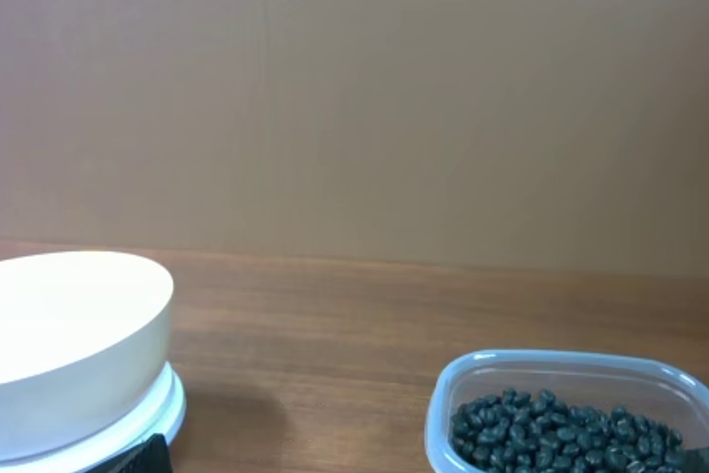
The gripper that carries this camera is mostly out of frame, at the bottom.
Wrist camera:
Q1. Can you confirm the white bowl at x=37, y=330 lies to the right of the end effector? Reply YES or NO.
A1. NO

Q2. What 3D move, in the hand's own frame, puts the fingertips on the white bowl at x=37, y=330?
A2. left: 28.6 centimetres; down: 12.5 centimetres; forward: 25.8 centimetres

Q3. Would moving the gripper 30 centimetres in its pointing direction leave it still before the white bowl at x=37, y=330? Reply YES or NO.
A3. NO

